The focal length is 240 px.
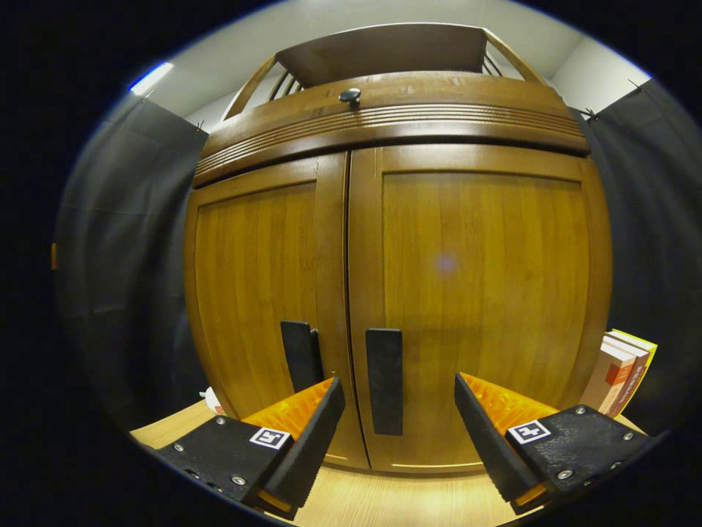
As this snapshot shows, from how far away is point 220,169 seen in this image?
0.28 metres

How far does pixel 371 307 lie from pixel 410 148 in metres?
0.18

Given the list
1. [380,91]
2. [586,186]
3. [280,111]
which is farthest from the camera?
[280,111]

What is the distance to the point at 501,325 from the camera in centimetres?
18.4

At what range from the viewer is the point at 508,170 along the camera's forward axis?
17.2cm

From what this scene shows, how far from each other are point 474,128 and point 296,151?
201 mm

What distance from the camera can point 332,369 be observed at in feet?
0.81

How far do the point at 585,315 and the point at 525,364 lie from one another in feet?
0.30

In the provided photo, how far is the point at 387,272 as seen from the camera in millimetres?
219

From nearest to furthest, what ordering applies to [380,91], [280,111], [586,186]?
[586,186] → [380,91] → [280,111]

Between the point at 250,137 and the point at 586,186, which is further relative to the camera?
the point at 250,137

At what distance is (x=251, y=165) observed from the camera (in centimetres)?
26.4

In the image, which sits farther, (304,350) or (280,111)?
(280,111)

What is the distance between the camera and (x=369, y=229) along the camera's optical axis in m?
0.22

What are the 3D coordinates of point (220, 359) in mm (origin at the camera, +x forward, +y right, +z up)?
(313, -224, -172)

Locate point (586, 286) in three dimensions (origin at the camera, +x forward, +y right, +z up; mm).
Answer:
(148, 239, -26)

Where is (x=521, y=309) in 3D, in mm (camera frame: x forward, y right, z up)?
(177, 162, -51)

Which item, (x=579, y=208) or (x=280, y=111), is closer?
(x=579, y=208)

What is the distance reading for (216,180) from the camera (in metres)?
0.29

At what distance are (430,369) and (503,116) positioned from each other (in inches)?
13.03

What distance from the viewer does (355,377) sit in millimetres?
241

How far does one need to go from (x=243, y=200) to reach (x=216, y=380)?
357 millimetres

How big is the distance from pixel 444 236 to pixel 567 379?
9.89 inches
